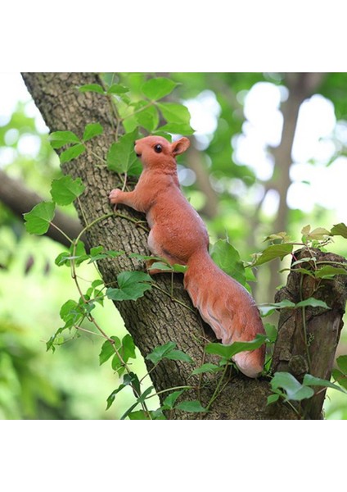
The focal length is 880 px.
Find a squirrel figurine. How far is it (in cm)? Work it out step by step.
Location: (191, 249)
Edge pixels: (135, 143), (258, 374)
Size in the image = sqrt((258 - 135)^2 + (374 - 143)^2) = 262 px
Physical size: about 33.9 cm
Depth = focal length * physical size / size in the image = 880 * 33.9 / 262 = 113.9 cm
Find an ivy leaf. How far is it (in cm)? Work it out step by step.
Location: (229, 261)
Edge pixels: (215, 242), (250, 289)
Size in the image = sqrt((250 - 215)^2 + (289 - 242)^2) = 59 px
Physical size: about 7.9 cm
Depth = focal length * physical size / size in the image = 880 * 7.9 / 59 = 117.8 cm
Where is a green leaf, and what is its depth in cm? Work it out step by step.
Location: (236, 347)
Edge pixels: (206, 352), (266, 340)
Size in the image = sqrt((266 - 206)^2 + (352 - 340)^2) = 61 px
Physical size: about 6.9 cm
Depth = focal length * physical size / size in the image = 880 * 6.9 / 61 = 99.5 cm
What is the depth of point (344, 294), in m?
1.039
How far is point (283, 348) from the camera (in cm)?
104.9
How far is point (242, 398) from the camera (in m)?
1.085
